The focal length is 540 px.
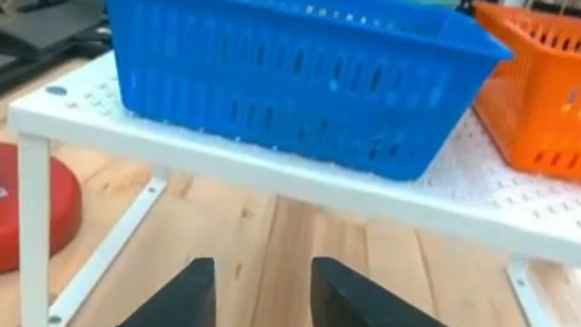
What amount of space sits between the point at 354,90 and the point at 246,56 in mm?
42

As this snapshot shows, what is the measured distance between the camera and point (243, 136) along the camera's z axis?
221mm

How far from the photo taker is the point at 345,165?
0.726 ft

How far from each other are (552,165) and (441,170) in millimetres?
54

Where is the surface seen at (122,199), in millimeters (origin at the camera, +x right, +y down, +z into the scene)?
(-134, 28, 412)

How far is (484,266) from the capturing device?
442 mm

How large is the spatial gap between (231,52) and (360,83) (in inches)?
1.94

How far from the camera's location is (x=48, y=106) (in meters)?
0.22

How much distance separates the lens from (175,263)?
14.08 inches

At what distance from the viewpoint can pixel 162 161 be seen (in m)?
0.21

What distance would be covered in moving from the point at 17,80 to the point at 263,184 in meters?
0.48

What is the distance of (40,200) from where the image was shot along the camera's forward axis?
9.19 inches

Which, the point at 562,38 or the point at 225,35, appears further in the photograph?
the point at 562,38

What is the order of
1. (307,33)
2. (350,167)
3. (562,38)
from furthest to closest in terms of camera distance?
(562,38)
(350,167)
(307,33)

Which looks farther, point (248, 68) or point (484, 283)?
point (484, 283)

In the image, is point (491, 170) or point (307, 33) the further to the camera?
point (491, 170)

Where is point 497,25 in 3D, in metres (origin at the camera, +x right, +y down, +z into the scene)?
(0.104, -0.070, 0.291)

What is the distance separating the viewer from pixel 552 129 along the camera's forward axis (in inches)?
9.66

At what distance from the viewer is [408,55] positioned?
7.66 inches

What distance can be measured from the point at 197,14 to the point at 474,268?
327mm

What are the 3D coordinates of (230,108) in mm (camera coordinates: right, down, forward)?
(-25, -22, 215)

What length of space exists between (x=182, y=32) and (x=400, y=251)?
290 millimetres

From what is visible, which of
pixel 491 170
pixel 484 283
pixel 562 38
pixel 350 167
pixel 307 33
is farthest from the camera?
pixel 484 283
